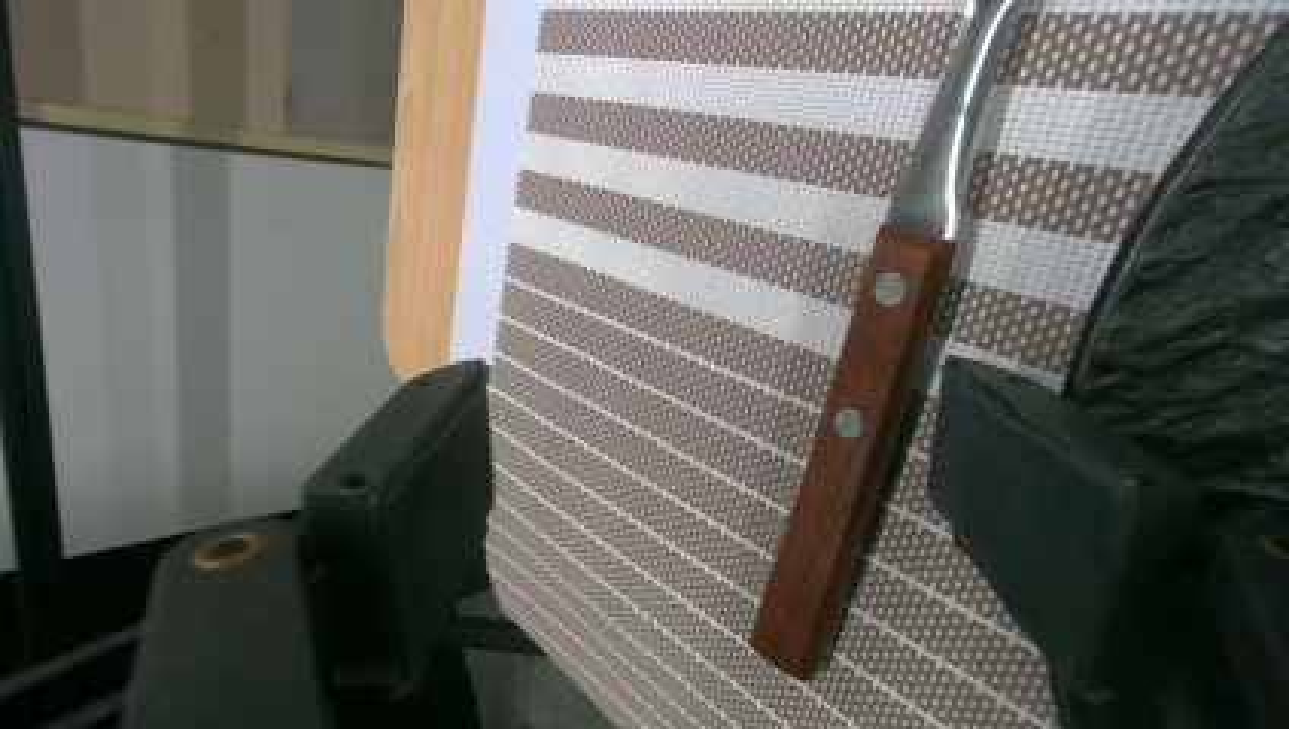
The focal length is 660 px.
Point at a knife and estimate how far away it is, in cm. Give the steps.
Location: (907, 268)
Edge pixels: (853, 322), (923, 344)
Span in the image = √((923 − 853)² + (344 − 322)²) = 73 px
Physical span ≈ 1.3 cm
Distance = focal length × physical span / span in the image = 660 × 1.3 / 73 = 11.8 cm
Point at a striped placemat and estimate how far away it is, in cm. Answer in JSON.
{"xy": [728, 113], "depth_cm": 15.2}
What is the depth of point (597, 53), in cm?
17.8
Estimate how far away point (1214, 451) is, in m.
0.083
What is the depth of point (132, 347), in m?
1.020
